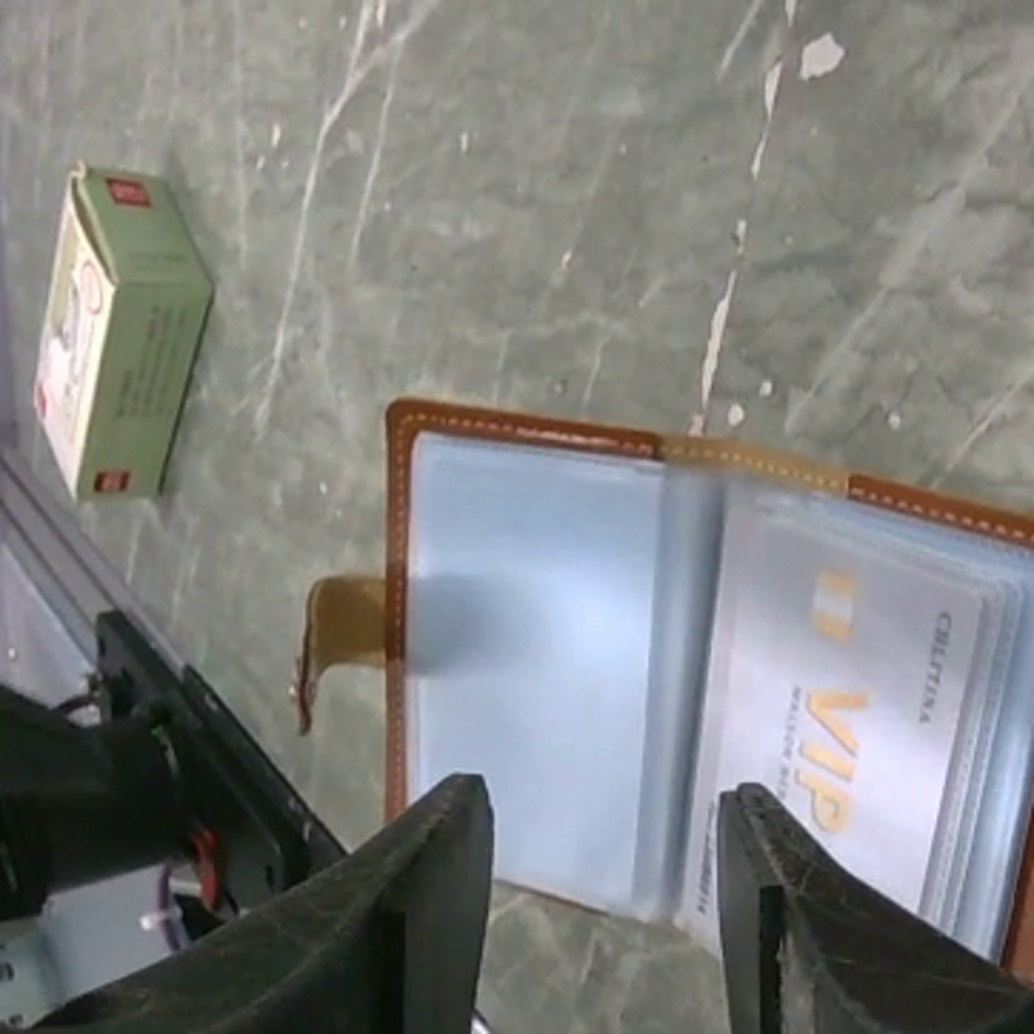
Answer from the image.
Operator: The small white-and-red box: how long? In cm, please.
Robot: About 12.2cm, I think.
